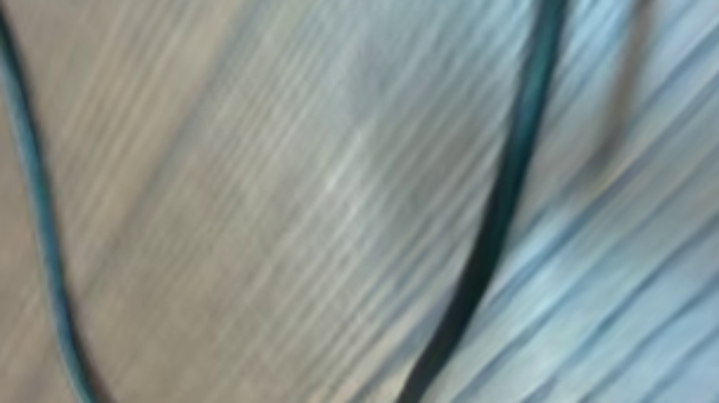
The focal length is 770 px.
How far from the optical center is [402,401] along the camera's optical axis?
20.0 centimetres

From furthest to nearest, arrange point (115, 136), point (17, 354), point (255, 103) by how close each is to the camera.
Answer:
point (17, 354)
point (115, 136)
point (255, 103)

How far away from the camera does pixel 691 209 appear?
0.160 meters

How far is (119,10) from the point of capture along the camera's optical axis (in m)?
0.208

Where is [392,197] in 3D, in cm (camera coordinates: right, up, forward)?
(0.8, 0.1, 18.8)

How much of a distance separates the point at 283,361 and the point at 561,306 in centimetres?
7.9

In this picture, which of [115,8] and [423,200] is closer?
[423,200]

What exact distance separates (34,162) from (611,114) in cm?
16.9

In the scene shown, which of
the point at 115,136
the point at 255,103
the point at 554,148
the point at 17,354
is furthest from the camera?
the point at 17,354

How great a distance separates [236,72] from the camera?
0.197 m

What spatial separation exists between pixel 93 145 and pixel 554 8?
0.444 feet

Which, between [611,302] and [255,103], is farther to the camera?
[255,103]

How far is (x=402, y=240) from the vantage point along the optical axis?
0.189 metres

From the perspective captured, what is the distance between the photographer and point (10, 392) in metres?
0.266

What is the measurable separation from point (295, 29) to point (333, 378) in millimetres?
92

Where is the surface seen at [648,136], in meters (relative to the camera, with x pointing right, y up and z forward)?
(0.060, 0.014, 0.160)

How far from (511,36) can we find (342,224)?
0.205 ft

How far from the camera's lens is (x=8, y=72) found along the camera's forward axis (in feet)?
0.757

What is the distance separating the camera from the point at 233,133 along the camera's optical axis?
0.202m

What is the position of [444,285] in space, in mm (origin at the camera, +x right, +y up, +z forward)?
(21, -20, 188)

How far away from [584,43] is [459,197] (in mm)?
45

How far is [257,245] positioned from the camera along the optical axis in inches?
8.18

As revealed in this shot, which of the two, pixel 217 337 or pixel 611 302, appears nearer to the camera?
pixel 611 302
